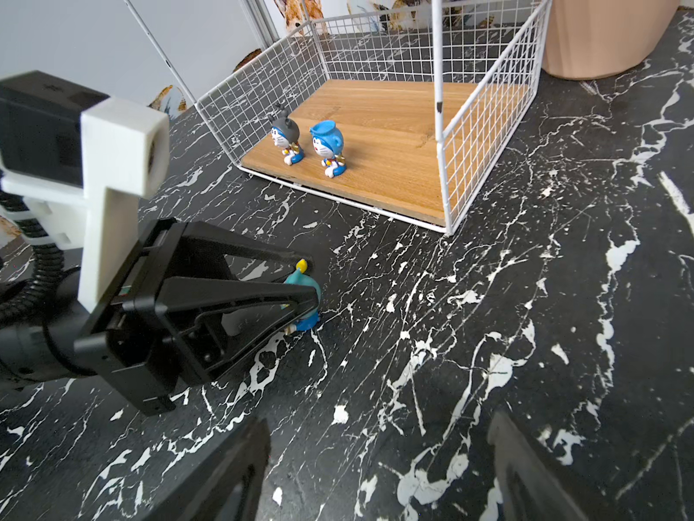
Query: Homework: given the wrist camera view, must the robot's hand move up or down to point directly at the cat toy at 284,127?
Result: up
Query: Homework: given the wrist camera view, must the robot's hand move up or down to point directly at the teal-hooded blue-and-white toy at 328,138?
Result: up
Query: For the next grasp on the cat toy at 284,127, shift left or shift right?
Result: left
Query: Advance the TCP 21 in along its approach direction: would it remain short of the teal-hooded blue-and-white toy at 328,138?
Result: no
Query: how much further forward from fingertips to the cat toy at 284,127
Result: 10.4 in
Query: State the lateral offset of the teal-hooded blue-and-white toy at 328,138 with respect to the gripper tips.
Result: left by 2.0 in
